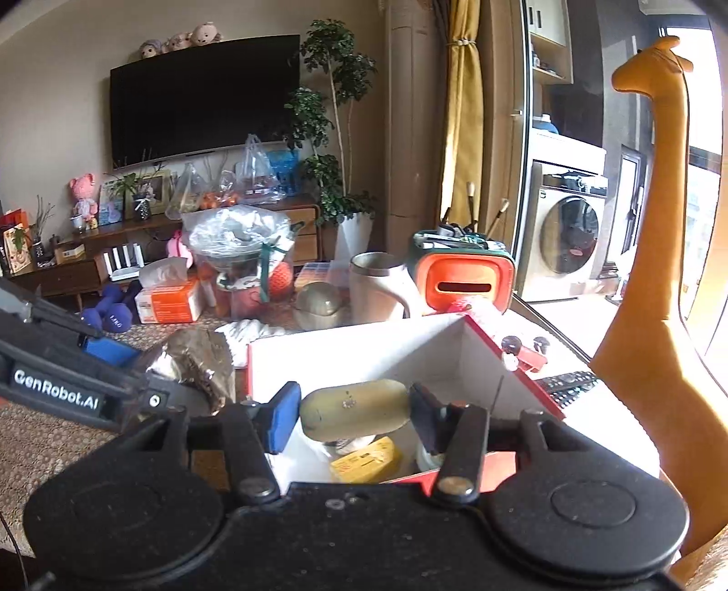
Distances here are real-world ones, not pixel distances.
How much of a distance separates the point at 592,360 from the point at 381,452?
31.60 inches

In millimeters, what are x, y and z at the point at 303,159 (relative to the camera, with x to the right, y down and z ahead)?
(-320, -892, 1855)

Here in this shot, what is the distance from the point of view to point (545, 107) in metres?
1.391

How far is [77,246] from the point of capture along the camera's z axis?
152.2 centimetres

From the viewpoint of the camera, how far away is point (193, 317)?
610 mm

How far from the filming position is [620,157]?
1560mm

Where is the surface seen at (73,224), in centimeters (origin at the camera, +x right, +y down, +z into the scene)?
(-178.7, -53.6, 152.1)

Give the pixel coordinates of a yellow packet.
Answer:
(366, 464)

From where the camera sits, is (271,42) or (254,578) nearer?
(254,578)

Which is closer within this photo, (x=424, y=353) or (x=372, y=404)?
(x=372, y=404)

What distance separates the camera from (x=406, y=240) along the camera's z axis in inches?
71.10

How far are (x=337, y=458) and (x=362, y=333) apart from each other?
0.488 feet

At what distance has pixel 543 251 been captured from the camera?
5.433 feet

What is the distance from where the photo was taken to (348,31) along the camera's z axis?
127.0cm

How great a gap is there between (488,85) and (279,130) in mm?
1124

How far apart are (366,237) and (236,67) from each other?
1.251 meters

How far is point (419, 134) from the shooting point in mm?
1514

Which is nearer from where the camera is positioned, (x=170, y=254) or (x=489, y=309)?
(x=489, y=309)
